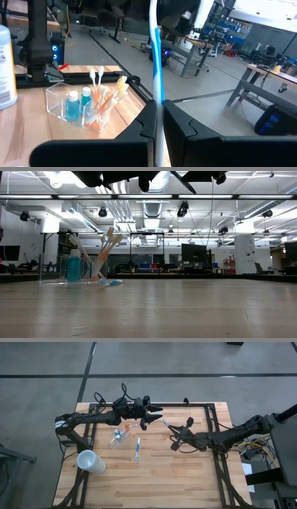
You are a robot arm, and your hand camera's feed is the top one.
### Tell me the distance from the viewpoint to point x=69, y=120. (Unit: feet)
1.5

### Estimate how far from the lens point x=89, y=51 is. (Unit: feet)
10.8

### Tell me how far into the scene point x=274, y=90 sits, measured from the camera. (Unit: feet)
13.9

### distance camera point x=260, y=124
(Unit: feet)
7.3

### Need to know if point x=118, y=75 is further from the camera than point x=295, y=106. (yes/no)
no

